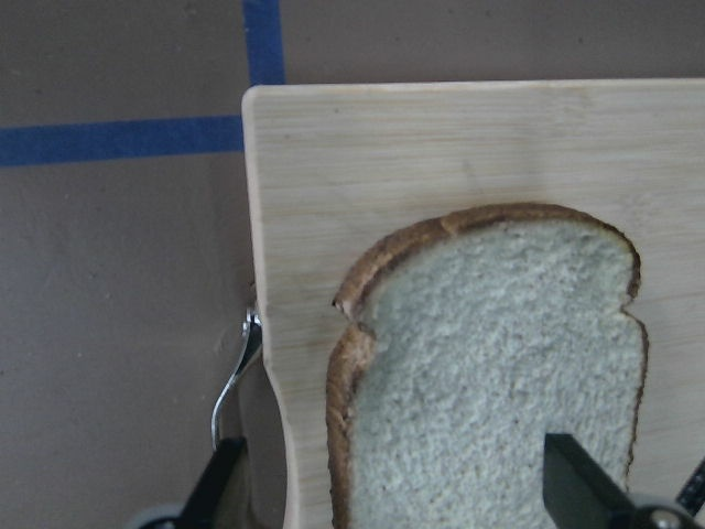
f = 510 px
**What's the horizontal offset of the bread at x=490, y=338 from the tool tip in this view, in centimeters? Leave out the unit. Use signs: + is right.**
2.9

